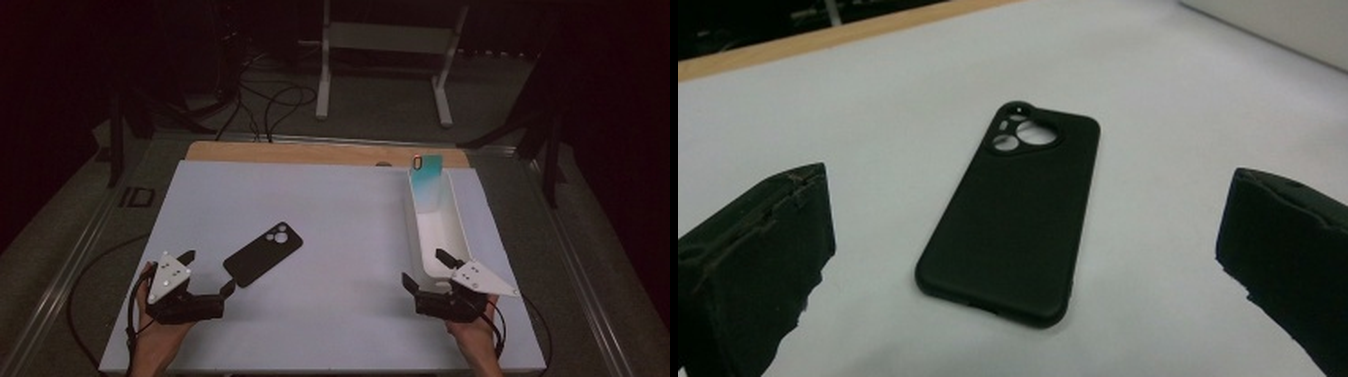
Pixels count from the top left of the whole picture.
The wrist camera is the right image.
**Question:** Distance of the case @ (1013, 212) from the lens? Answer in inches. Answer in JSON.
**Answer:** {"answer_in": 8.8}

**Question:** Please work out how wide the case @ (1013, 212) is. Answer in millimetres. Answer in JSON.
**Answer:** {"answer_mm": 75}

